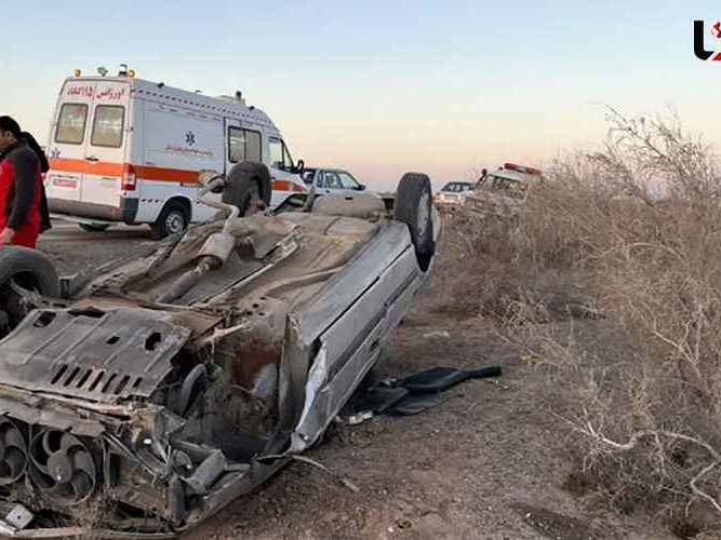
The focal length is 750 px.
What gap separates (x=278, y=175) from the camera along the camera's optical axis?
15048 millimetres

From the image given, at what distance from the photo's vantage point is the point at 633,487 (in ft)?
11.9

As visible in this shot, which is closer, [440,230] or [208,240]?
[208,240]

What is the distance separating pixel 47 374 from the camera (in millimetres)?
3045

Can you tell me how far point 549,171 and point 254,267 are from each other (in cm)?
820

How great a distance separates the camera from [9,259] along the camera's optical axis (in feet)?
12.4

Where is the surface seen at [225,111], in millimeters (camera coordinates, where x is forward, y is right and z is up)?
(13738, -2495, 2924)

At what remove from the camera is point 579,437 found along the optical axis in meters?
4.14

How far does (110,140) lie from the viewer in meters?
11.7

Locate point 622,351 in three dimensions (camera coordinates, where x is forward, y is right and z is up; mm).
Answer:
(6222, 2148, -671)

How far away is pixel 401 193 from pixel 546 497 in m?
2.40

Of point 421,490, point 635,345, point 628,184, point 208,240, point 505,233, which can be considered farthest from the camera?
point 505,233

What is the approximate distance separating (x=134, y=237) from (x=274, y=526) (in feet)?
38.0

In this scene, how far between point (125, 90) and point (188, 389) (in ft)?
31.3

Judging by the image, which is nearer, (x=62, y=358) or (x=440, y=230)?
(x=62, y=358)

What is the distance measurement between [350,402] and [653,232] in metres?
2.72

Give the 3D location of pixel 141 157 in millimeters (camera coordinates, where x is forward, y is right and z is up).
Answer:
(11760, -3480, 1792)

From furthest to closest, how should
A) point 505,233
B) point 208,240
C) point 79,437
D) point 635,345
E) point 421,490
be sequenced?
point 505,233 → point 635,345 → point 208,240 → point 421,490 → point 79,437

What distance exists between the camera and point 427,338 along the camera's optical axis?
6750 millimetres

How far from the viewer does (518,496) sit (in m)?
3.60

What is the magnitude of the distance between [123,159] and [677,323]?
942cm

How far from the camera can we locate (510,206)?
12.0 m

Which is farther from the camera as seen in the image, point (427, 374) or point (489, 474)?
point (427, 374)
